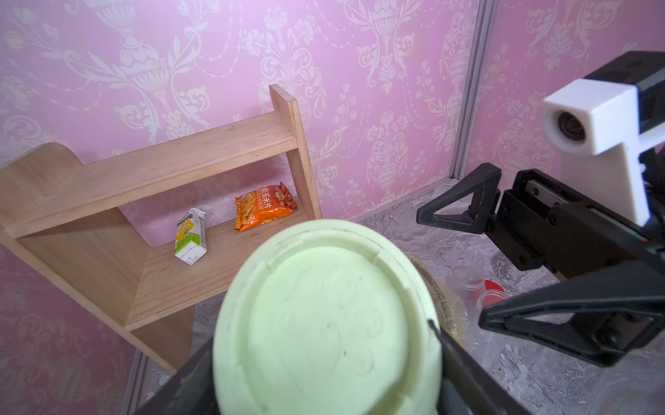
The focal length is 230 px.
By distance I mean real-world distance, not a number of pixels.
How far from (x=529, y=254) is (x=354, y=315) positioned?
0.19 metres

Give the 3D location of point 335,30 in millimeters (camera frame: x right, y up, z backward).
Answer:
(14, 391, -562)

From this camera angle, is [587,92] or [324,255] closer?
[324,255]

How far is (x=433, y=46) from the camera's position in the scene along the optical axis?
0.68m

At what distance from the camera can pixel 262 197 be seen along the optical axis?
0.56 m

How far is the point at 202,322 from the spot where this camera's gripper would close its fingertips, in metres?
0.69

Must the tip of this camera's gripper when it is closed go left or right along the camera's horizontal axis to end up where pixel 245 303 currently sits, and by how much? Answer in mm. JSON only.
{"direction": "left", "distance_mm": 30}

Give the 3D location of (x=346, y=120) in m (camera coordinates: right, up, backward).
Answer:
(0.049, 0.229, -0.682)

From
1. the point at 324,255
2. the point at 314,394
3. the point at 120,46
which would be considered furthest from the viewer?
the point at 120,46

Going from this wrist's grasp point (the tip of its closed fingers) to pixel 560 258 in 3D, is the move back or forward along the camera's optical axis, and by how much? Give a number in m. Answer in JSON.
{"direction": "forward", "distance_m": 0.075}

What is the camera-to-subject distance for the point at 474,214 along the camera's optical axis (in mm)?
226

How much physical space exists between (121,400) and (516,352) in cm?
88.7

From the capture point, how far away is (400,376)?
0.247 feet

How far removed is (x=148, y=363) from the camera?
57.7cm

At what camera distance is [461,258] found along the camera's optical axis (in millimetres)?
654

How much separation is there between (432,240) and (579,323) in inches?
23.77

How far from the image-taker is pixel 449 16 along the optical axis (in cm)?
65.6

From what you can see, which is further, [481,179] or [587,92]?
[481,179]

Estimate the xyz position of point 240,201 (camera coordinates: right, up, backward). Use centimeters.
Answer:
(-22.8, 0.7, -59.4)

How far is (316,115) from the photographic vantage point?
0.64m

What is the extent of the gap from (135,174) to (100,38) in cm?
27.3

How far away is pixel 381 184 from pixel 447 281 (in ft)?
1.23

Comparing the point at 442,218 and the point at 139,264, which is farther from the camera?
the point at 139,264

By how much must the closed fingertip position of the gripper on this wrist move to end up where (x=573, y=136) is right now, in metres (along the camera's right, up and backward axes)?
(0.143, 0.088, -0.041)

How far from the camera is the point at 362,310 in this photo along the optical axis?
0.276ft

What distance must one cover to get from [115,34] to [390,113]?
655 mm

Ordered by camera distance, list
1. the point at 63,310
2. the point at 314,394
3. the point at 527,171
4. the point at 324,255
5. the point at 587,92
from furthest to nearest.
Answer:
the point at 63,310, the point at 527,171, the point at 587,92, the point at 324,255, the point at 314,394
